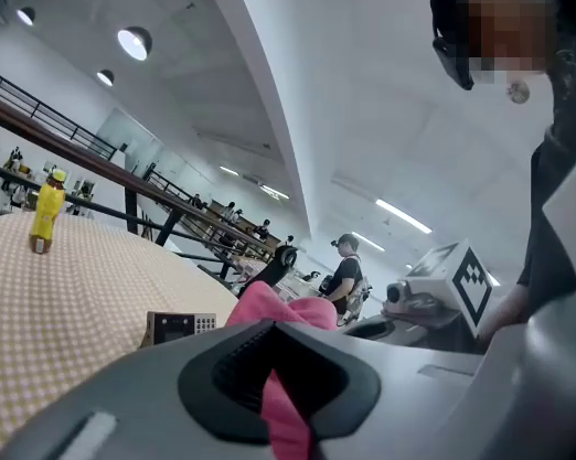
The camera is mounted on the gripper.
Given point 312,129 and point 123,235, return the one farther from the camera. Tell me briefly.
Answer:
That's point 312,129.
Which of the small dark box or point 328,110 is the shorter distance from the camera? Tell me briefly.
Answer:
It looks like the small dark box is nearer.
